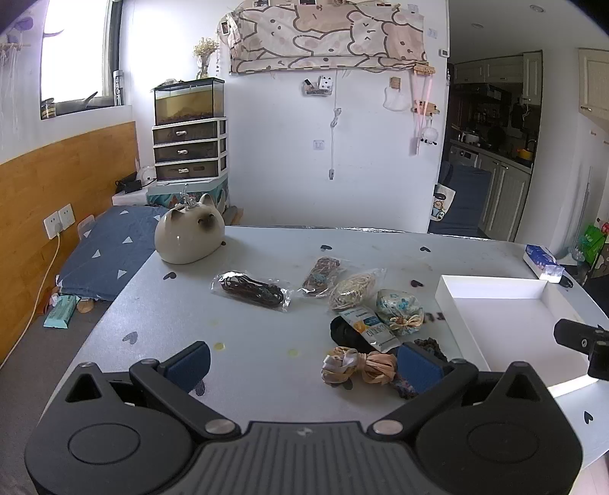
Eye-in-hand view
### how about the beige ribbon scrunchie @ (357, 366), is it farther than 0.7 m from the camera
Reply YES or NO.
NO

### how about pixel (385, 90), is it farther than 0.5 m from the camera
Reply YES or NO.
YES

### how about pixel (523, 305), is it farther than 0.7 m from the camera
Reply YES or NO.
NO

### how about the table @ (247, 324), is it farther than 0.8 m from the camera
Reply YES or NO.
NO

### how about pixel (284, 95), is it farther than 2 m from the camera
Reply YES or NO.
NO

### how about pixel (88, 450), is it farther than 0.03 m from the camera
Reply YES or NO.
YES

